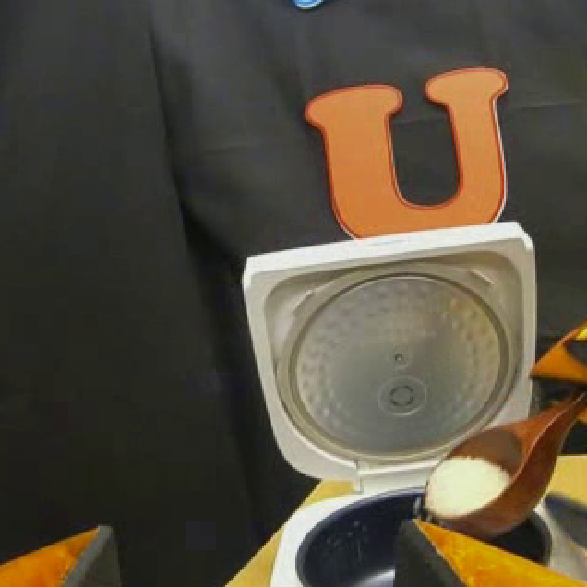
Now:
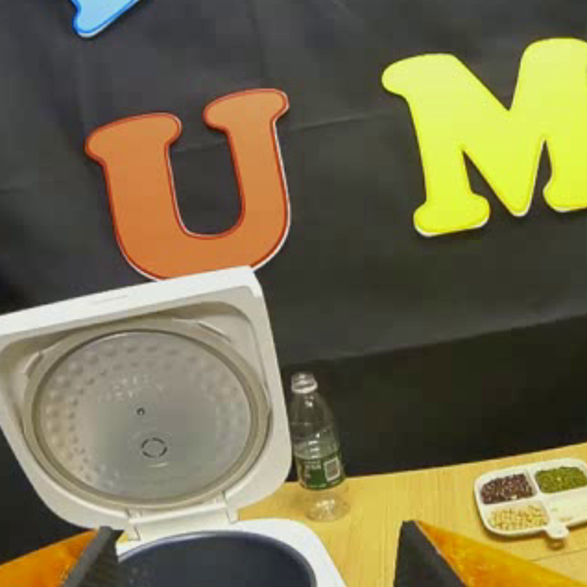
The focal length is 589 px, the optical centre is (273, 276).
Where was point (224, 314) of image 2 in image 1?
[494, 265]
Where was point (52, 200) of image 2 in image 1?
[269, 162]
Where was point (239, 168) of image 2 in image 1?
[458, 143]
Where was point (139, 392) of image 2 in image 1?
[401, 337]
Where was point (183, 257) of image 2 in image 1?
[398, 226]
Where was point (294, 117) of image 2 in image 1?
[512, 97]
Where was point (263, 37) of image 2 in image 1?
[481, 20]
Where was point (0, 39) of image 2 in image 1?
[216, 5]
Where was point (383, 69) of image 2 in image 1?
out of view
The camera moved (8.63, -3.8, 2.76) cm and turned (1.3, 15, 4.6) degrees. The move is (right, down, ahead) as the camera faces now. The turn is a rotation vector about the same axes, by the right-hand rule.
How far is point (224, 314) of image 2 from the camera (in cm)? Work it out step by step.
In image 1: (494, 265)
Lens distortion: too large to triangulate
Estimated depth ~ 41.7 cm
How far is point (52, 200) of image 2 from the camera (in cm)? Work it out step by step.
In image 1: (269, 162)
Lens distortion: too large to triangulate
Estimated depth ~ 86.2 cm
